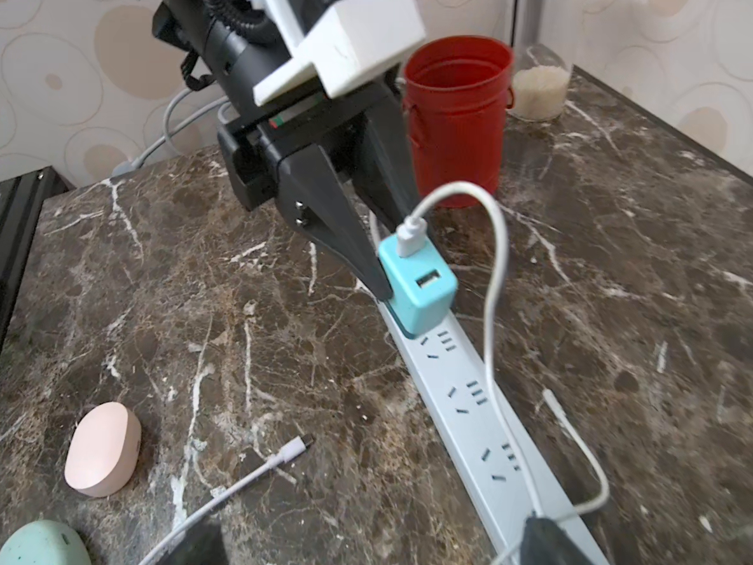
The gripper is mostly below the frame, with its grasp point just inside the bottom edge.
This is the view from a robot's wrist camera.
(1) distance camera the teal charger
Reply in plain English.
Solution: It's about 202 mm away.
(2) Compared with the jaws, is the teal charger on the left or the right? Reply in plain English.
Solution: Right for the teal charger.
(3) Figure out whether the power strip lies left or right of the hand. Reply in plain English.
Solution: For the power strip, it's right.
